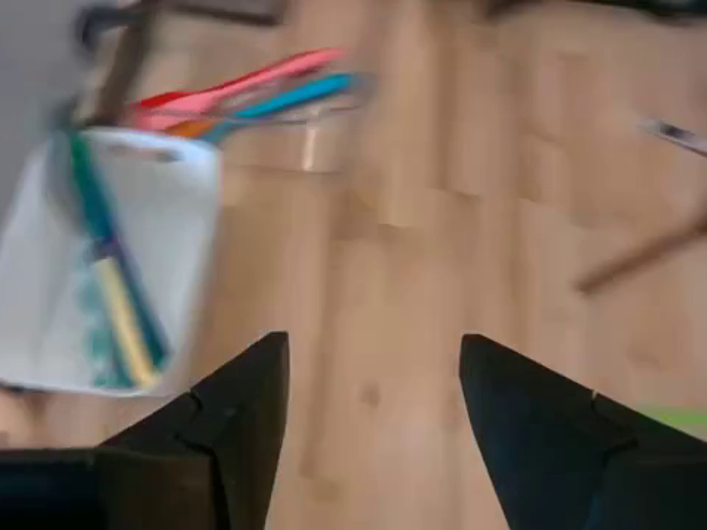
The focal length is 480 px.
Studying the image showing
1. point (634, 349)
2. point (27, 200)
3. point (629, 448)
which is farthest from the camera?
point (634, 349)

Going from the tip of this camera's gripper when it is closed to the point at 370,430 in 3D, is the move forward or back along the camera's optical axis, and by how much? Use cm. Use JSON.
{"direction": "forward", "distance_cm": 26.4}

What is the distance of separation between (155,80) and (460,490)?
0.477 metres

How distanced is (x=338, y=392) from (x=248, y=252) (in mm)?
145

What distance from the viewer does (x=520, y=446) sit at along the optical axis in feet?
0.264

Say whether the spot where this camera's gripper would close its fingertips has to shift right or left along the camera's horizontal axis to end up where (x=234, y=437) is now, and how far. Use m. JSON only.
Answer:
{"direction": "left", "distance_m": 0.022}

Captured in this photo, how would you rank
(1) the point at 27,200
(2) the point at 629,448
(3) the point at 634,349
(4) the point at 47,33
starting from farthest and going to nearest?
(4) the point at 47,33 → (3) the point at 634,349 → (1) the point at 27,200 → (2) the point at 629,448

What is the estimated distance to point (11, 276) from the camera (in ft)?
1.082

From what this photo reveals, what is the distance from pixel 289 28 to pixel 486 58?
0.713 feet

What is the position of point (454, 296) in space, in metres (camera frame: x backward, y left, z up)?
(-0.420, -0.087, -0.028)

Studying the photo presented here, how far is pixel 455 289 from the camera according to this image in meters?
0.423

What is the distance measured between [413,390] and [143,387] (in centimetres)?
20.5

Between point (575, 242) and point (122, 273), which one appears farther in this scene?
point (575, 242)

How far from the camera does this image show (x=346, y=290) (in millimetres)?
415

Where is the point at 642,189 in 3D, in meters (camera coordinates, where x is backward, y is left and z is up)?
(-0.474, -0.281, 0.074)

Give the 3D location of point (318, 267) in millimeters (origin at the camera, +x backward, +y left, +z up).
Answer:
(-422, 31, -2)

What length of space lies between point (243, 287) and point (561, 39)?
44.4 centimetres

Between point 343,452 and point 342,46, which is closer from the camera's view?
point 343,452

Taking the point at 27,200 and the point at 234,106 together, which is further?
the point at 234,106

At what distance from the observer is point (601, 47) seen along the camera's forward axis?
53.8 centimetres

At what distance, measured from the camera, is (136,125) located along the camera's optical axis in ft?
1.490

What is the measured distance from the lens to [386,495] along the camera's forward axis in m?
0.358

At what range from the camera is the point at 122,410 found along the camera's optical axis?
366 mm

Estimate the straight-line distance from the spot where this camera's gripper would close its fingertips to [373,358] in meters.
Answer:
0.291

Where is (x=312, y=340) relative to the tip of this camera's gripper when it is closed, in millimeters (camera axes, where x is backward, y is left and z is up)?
(-287, 40, -43)

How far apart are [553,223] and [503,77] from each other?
0.570 ft

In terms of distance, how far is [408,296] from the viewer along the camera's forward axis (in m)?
0.417
